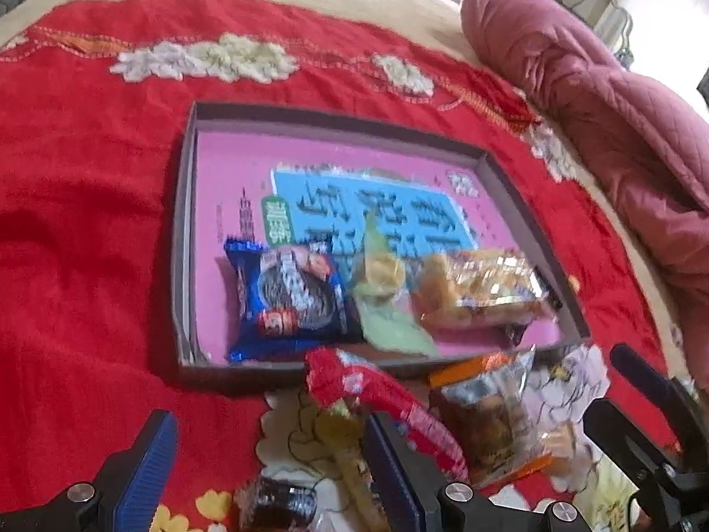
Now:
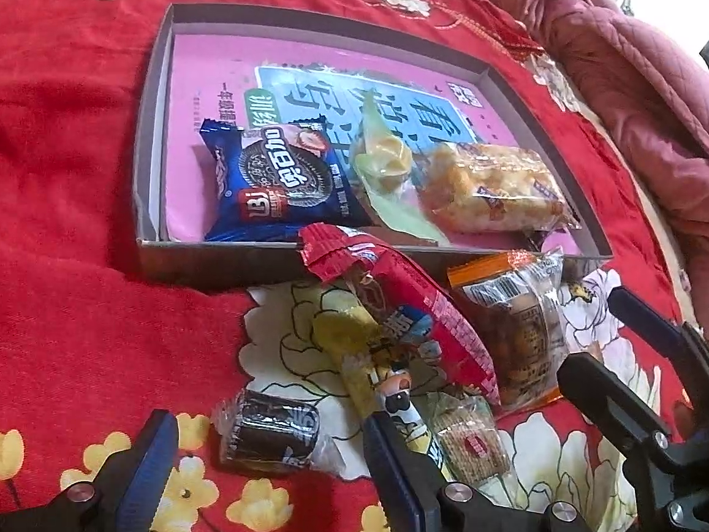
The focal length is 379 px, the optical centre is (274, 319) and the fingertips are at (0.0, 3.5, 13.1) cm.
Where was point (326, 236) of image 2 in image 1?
[326, 364]
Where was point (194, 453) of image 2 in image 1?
[219, 522]
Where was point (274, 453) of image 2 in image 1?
[282, 524]
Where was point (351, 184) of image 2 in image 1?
[351, 302]
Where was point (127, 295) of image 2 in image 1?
[166, 399]
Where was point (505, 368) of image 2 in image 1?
[476, 453]
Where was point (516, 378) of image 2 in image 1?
[485, 461]
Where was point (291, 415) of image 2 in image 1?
[296, 496]
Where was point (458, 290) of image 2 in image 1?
[437, 390]
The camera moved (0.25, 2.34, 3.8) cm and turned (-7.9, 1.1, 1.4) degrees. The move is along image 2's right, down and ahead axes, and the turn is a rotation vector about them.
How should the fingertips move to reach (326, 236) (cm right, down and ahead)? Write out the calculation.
In image 1: (326, 364)
Lens distortion: small
Without the rotation = (326, 364) rotated by (7.9, -1.1, -1.4) degrees = (319, 310)
Disparity in y = 310 - 236 = 74 px
Pixels from centre = 310 - 319 = -9 px
Depth = (focal length × move down - pixels from centre × move ahead) / disparity = (379 × 2.34 - (-9) × 3.8) / 74 = (886.86 - (-34.2)) / 74 = 921.06 / 74 = 12.4 cm
Right of the camera = (x - centre x) × depth / focal length = (326 - 274) × 12.4 / 379 = 1.7 cm
Down from the camera = (y - centre y) × depth / focal length = (236 - 319) × 12.4 / 379 = -2.7 cm
Offset = (right, down, depth) - fingertips = (1.7, -2.7, 12.4) - (0.0, 3.5, 13.1) = (1.7, -6.2, -0.7) cm
Between the fingers? no
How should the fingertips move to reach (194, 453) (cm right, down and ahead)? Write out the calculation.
In image 1: (219, 522)
Lens distortion: significant, but it mostly cancels in the depth
Without the rotation = (219, 522) rotated by (7.9, -1.1, -1.4) degrees = (219, 461)
Disparity in x = 219 - 194 = 25 px
Pixels from centre = 219 - 274 = -55 px
Depth = (focal length × move right - pixels from centre × move ahead) / disparity = (379 × 0.25 - (-55) × 3.8) / 25 = (94.75 - (-209)) / 25 = 303.75 / 25 = 12.2 cm
Right of the camera ≈ -2.7 cm
Down from the camera ≈ 4.6 cm
Offset = (right, down, depth) - fingertips = (-2.7, 4.6, 12.2) - (0.0, 3.5, 13.1) = (-2.7, 1.1, -0.9) cm
Between the fingers? maybe
